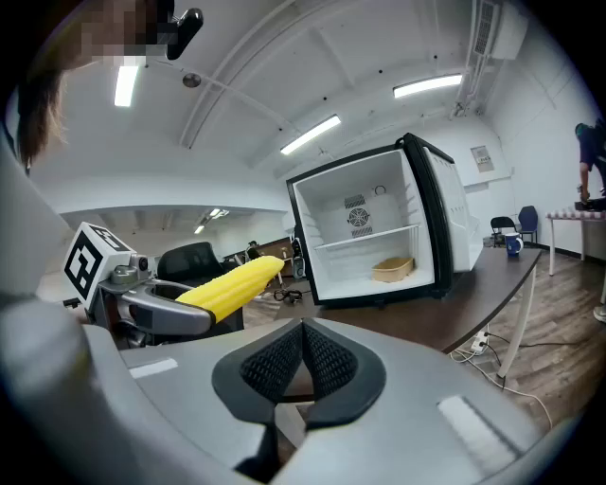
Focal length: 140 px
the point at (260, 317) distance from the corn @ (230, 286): 232.7 cm
